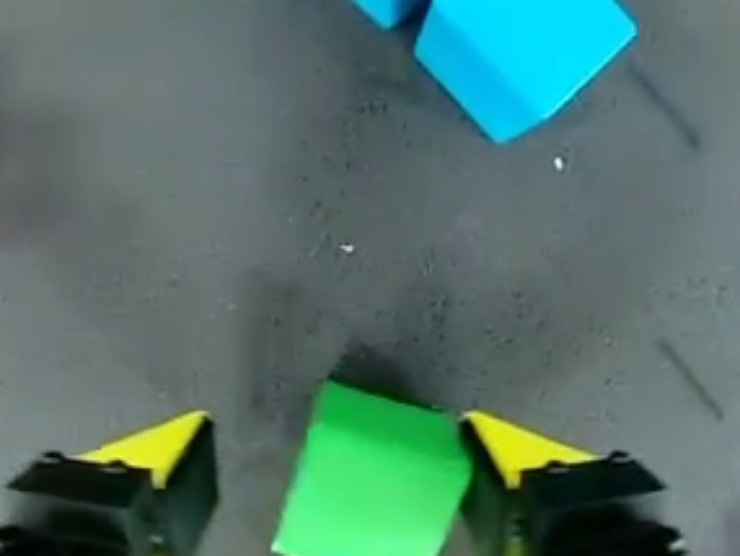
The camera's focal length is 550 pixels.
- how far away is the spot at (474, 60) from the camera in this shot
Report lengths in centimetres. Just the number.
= 9.1
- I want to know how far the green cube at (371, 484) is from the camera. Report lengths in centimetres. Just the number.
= 9.0
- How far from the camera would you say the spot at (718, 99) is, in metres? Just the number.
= 0.118
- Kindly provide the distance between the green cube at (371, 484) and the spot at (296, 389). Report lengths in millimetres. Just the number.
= 36
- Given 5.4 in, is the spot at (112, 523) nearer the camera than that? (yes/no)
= yes
